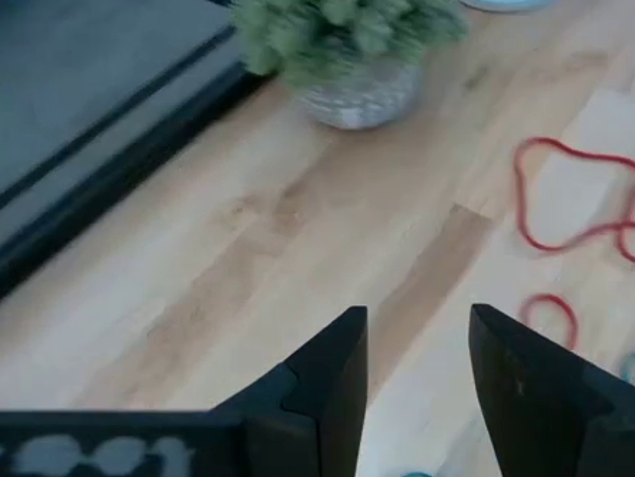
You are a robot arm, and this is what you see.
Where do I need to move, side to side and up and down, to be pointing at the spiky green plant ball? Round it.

5cm left and 8cm up

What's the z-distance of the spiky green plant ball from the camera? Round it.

26cm

